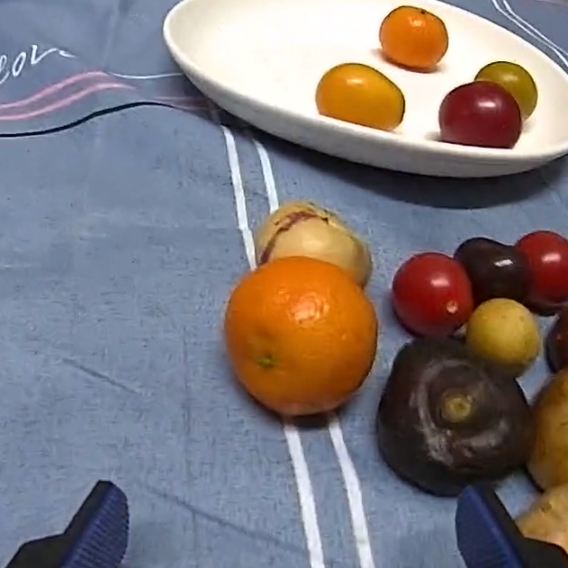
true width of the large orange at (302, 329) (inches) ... 1.6
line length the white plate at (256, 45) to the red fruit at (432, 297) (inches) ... 9.1
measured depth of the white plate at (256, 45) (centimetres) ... 31.5
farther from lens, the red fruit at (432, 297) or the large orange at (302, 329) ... red fruit
